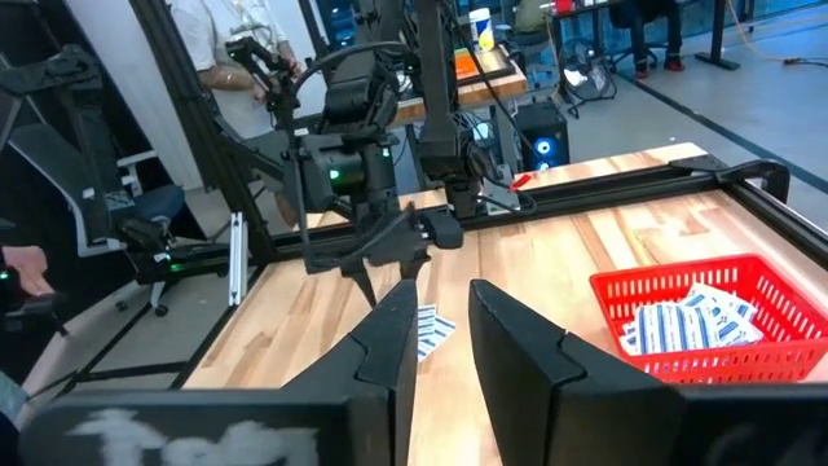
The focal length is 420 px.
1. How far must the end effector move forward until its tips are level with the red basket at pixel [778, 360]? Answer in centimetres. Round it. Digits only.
17
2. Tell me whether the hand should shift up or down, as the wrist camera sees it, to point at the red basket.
down
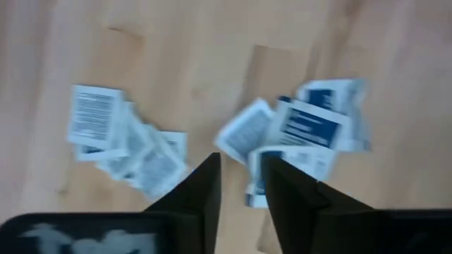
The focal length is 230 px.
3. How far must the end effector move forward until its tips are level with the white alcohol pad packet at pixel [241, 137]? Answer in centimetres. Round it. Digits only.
6
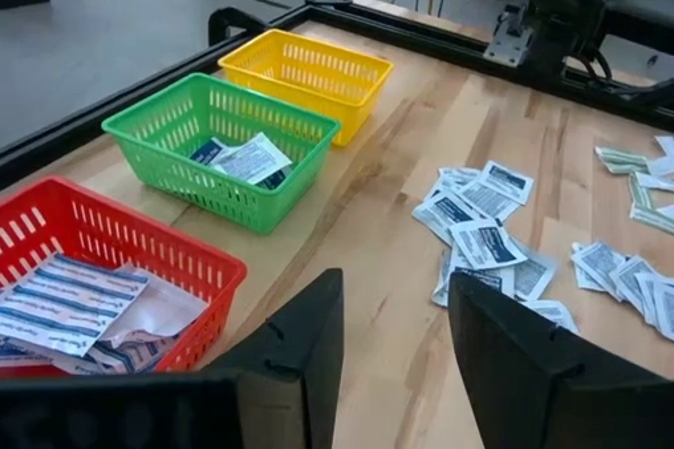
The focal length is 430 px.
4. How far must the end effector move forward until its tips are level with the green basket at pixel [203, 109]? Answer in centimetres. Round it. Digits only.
32
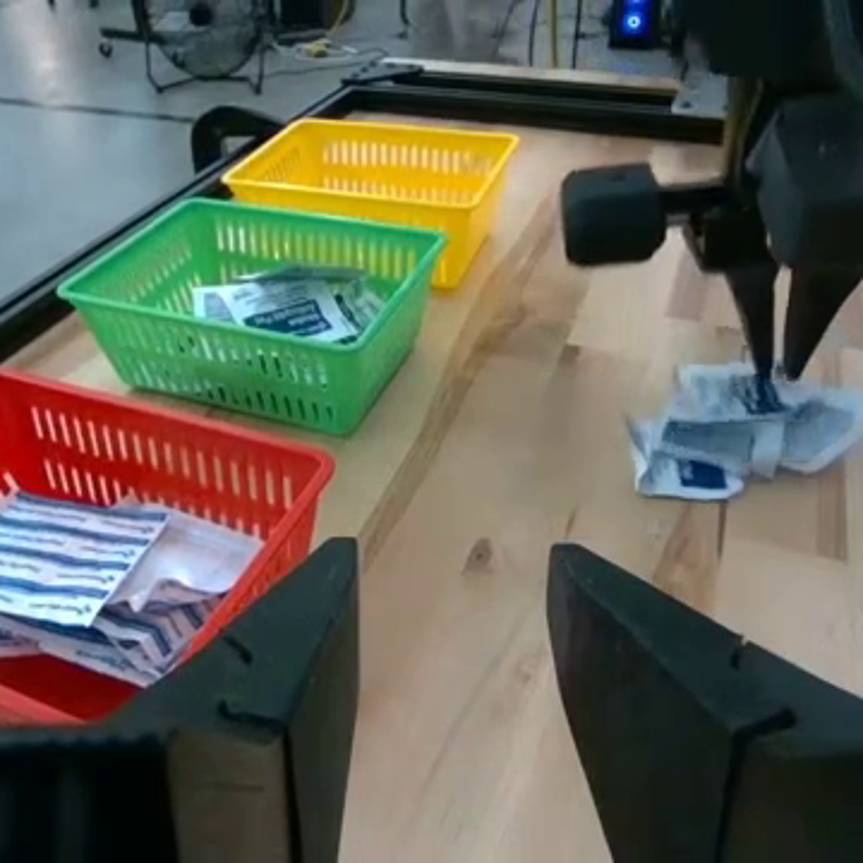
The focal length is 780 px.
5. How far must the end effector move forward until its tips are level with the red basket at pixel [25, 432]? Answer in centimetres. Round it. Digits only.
19
